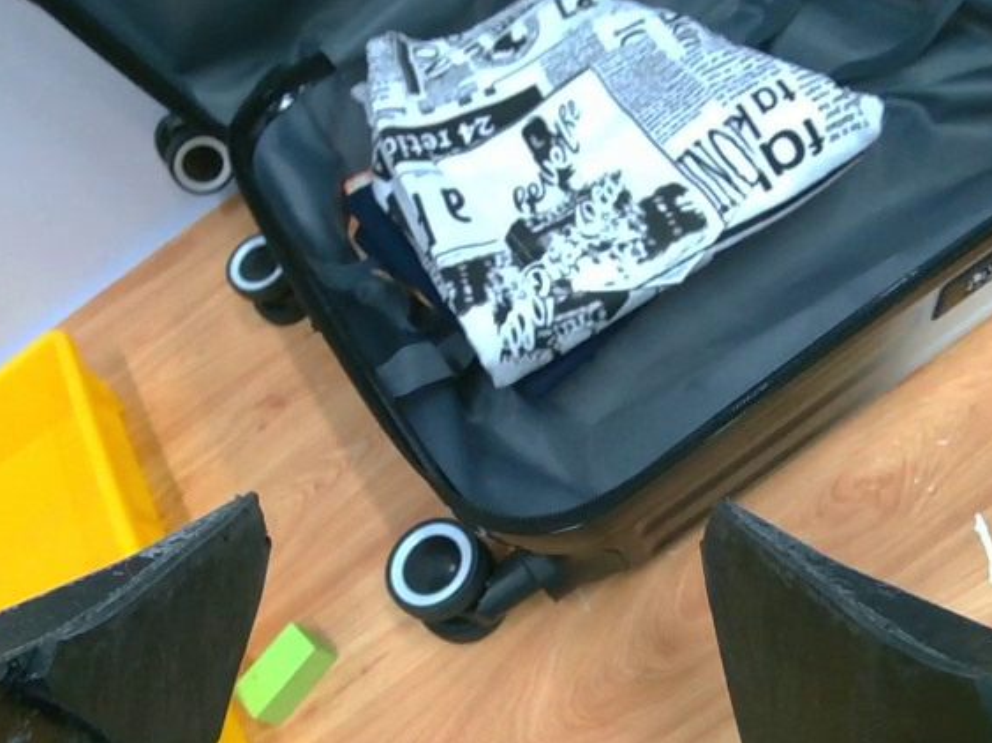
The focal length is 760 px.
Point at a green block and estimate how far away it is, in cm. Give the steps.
Position in the image: (298, 657)
Opposite edges: (250, 713), (315, 638)
Size in pixels = sqrt((315 - 250)**2 + (713 - 638)**2) = 99 px
True size ~ 5.3 cm
Distance = focal length * true size / size in pixels = 760 * 5.3 / 99 = 40.7 cm
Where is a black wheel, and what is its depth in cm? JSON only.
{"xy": [437, 567], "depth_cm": 39.2}
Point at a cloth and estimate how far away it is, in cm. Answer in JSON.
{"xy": [599, 141], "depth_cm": 41.6}
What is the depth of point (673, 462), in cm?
29.4
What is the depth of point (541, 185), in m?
0.42
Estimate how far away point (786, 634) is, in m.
0.11
